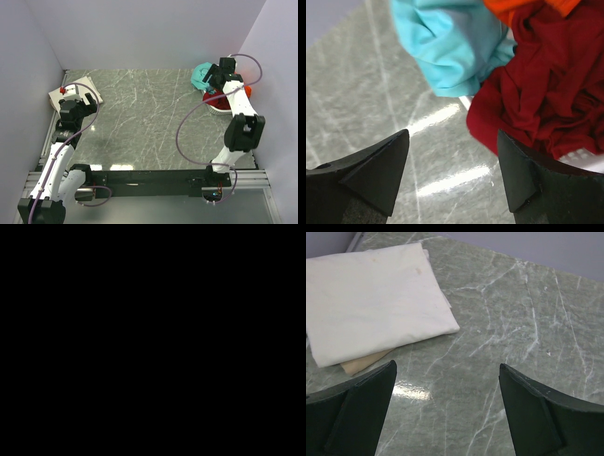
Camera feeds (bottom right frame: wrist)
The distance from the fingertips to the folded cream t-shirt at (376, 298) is 26.3 centimetres.
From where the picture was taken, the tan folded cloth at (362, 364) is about 32.5 centimetres away.
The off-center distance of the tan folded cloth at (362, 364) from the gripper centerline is 16.1 centimetres to the left.
